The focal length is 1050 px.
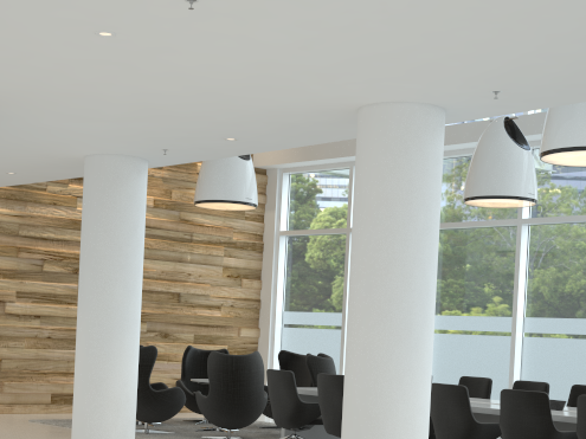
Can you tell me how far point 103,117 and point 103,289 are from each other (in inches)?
89.0

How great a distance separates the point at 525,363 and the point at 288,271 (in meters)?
4.90

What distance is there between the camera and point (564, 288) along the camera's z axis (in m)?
14.9

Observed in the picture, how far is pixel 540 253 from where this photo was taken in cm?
1524

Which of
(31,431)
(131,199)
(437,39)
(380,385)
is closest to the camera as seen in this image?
(437,39)

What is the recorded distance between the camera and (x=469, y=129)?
15.7m

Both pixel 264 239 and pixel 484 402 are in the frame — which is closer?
pixel 484 402

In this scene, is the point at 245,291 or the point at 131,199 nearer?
the point at 131,199

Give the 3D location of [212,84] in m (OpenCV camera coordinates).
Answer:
(-0.58, -0.95, 7.59)

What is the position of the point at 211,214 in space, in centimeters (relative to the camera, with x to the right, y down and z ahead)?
(-139, -8, 1787)

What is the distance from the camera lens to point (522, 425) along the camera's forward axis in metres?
9.45

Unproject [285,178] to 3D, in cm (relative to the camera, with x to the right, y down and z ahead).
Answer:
(-13, -71, 1867)

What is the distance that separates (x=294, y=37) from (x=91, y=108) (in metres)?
2.70

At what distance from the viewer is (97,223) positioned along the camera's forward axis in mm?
10583

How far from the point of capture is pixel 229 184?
14.1 meters

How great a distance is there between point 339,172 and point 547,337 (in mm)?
4815

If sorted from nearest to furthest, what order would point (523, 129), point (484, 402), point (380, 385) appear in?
point (380, 385) → point (484, 402) → point (523, 129)

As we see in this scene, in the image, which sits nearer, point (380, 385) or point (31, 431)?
point (380, 385)

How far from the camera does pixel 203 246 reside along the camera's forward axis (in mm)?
17710

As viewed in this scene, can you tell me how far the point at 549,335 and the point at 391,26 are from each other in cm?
975

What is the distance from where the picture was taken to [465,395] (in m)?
9.86

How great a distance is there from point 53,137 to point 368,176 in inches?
135

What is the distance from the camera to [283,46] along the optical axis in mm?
6574
